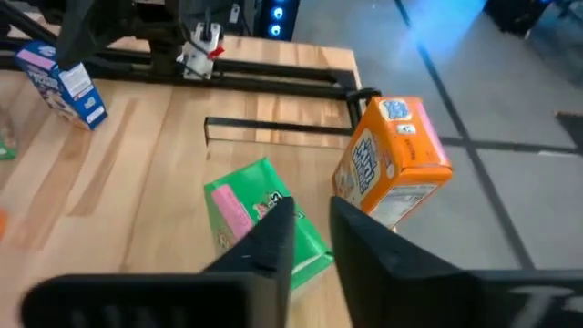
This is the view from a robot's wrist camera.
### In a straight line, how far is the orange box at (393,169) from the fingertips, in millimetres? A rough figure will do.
About 107 millimetres.

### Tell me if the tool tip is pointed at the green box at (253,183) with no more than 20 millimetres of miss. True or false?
False.

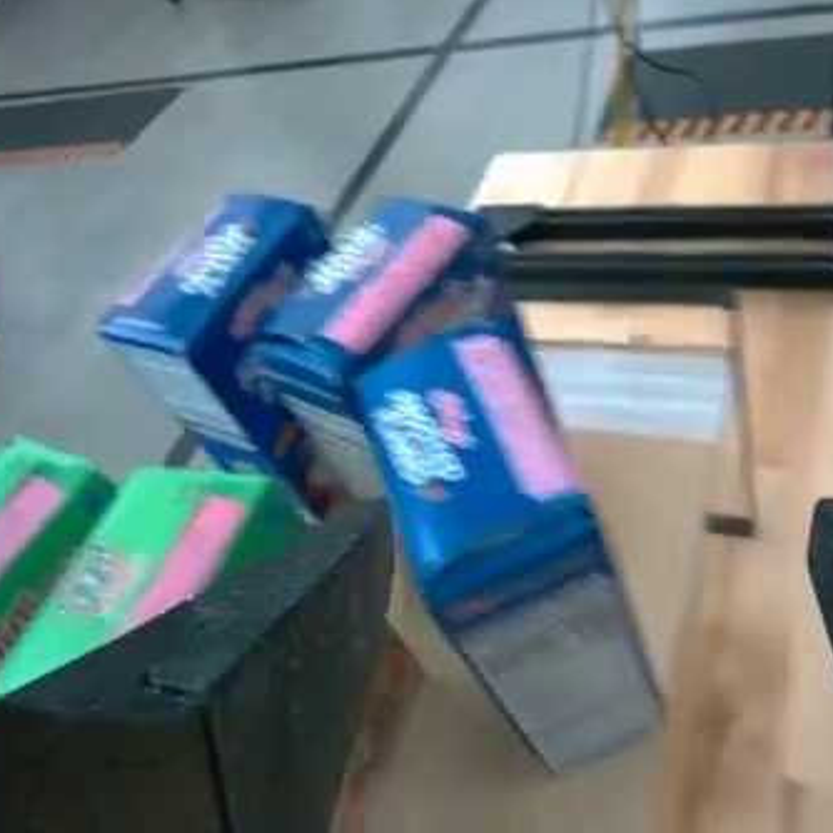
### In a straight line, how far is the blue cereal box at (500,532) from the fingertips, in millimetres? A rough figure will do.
About 61 millimetres.

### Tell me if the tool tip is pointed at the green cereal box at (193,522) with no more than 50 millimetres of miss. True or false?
False.

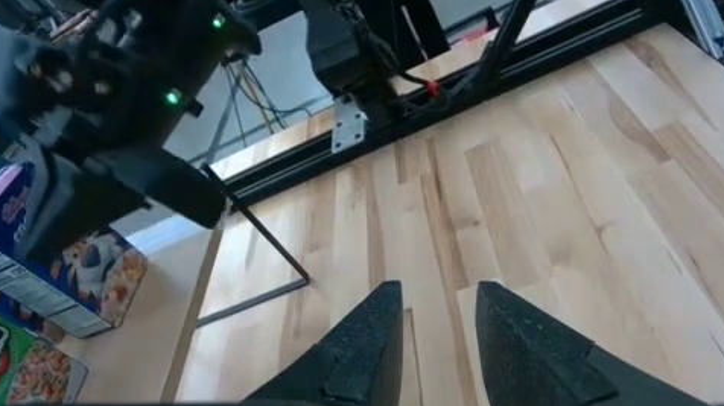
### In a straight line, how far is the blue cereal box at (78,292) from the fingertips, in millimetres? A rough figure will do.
About 354 millimetres.

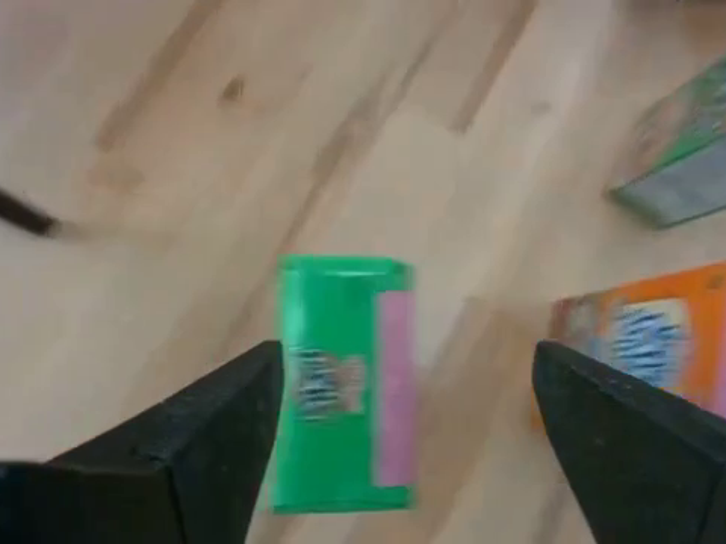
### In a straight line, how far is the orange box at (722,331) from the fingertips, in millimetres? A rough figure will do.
About 119 millimetres.

